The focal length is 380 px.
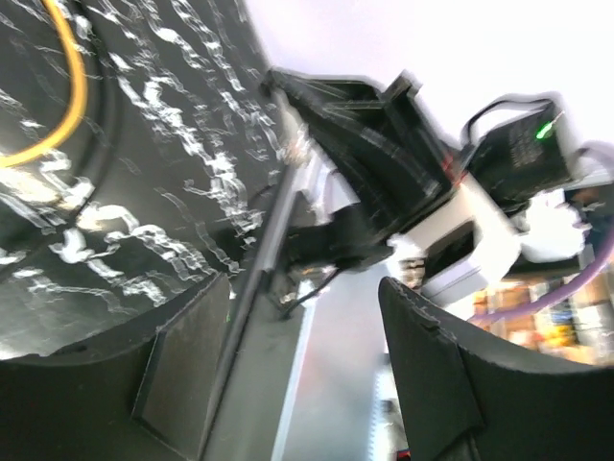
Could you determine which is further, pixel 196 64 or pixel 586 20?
pixel 586 20

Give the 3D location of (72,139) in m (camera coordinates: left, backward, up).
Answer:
(0.193, -0.302, 0.077)

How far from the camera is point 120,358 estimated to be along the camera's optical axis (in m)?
0.07

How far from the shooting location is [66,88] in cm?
30.3

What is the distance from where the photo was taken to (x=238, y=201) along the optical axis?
1.593 feet

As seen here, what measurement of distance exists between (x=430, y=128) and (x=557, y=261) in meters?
0.33

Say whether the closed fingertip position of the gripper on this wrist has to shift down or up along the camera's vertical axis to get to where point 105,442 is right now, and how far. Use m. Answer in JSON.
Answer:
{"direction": "down", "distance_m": 0.017}

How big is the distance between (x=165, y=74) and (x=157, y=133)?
0.07 metres

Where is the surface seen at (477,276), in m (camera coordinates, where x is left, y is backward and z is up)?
(-0.094, -0.207, -0.023)

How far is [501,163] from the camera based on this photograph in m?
0.28

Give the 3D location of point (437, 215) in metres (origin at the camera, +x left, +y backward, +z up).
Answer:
(-0.082, -0.237, 0.012)

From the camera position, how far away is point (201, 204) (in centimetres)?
42.5

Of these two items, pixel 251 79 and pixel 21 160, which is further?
pixel 251 79

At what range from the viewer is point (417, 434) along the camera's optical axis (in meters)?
0.10

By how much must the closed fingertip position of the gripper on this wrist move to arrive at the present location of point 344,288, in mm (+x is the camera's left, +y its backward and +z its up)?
(-74, -590, -88)

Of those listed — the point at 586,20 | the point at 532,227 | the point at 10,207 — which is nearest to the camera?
the point at 10,207

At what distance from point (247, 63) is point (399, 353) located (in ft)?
1.73

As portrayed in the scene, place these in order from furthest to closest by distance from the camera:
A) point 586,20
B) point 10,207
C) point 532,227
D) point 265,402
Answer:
point 586,20 → point 265,402 → point 532,227 → point 10,207

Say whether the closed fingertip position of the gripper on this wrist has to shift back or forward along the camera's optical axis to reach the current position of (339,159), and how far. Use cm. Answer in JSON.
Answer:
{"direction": "forward", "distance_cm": 9.4}

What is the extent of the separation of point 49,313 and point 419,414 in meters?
0.28

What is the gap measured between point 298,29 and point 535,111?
459 millimetres

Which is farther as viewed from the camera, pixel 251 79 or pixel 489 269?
pixel 251 79

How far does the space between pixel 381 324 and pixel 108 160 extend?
2.391 ft

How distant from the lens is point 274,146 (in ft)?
1.91

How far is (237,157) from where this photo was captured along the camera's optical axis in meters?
0.50

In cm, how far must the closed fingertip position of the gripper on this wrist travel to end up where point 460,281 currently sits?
10.8

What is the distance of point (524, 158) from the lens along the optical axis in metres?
0.27
